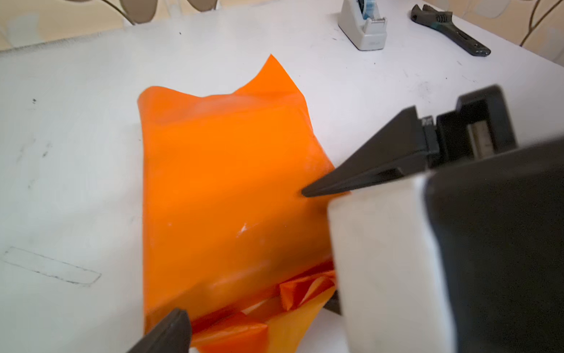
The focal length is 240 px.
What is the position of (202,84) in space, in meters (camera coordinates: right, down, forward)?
(-0.116, -0.127, 0.370)

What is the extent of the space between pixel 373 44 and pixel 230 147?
37.1cm

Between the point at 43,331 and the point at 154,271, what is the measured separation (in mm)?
125

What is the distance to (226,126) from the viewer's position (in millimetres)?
202

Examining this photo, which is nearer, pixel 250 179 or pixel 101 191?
pixel 250 179

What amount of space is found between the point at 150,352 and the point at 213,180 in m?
0.11

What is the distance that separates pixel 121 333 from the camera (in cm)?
18.1

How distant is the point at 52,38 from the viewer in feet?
1.52

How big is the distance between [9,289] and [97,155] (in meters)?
0.14

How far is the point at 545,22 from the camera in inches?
18.42

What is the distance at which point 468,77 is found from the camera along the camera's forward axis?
1.288 feet

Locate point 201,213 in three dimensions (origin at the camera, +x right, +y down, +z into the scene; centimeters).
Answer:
(-5.1, 2.3, 15.8)

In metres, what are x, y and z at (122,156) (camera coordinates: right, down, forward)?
(-0.179, -0.021, 0.283)

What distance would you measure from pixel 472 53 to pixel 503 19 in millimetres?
203

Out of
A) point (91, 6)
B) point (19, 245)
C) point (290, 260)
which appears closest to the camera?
point (290, 260)

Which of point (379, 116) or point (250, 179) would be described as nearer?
point (250, 179)

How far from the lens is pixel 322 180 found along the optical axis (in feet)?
0.51

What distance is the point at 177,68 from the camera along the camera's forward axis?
15.55 inches

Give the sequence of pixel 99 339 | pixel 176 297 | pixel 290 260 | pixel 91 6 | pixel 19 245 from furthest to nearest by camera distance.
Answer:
pixel 91 6 > pixel 19 245 > pixel 99 339 > pixel 290 260 > pixel 176 297

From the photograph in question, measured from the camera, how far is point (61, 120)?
0.32m

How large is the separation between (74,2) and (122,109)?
293 millimetres

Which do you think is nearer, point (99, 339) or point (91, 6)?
point (99, 339)

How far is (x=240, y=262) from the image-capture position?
0.477ft
